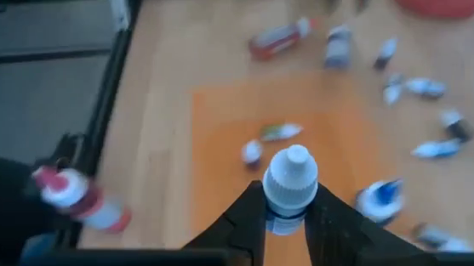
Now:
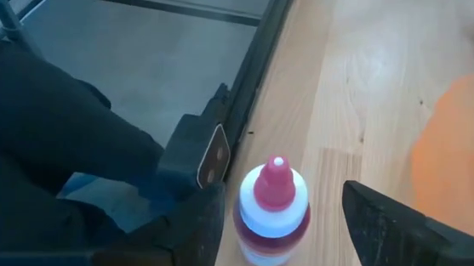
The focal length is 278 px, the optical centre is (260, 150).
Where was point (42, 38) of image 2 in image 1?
out of view
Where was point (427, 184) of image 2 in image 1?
[212, 153]
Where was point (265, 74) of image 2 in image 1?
[109, 113]
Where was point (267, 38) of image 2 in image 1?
[108, 87]
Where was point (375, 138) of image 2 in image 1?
[181, 134]
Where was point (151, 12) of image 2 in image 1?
[56, 63]
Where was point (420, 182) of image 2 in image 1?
[208, 153]
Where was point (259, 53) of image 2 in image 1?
[103, 100]
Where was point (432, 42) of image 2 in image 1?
[221, 57]
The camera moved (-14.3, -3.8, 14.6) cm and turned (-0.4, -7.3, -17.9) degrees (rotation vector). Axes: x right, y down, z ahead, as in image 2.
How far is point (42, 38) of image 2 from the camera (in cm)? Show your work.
In image 1: out of view, so can't triangulate
Depth ≈ 156.7 cm
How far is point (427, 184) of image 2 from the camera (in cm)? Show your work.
In image 1: (212, 153)
Lens distortion: small
With the camera's turn undone = (212, 153) rotated by (0.4, 7.3, 17.9) degrees = (249, 142)
Parallax in x = 249 - 427 = -178 px
Pixels from centre = 249 - 260 = -11 px
Depth = (focal length * move right - pixels from centre * move ahead) / parallax = (278 * (-14.3) - (-11) * 14.6) / (-178) = (-3975.4 - (-160.6)) / (-178) = -3814.8 / (-178) = 21.4 cm
